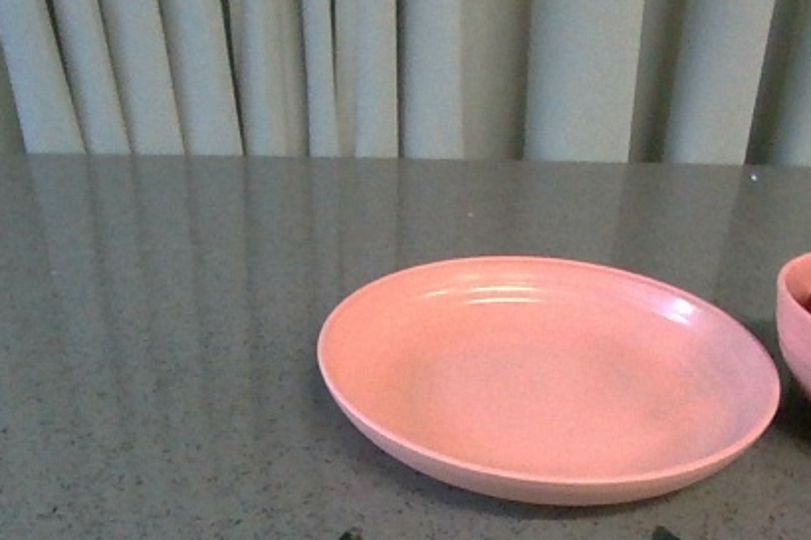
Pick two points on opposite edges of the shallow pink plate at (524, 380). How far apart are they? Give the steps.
Physical size ≈ 18.3 cm
Opposite edges: (319, 354), (775, 408)
Size in pixels = √((775 − 319)² + (408 − 354)²) = 459 px
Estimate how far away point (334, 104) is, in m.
0.698
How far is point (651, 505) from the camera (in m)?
0.295
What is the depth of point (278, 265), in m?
0.504
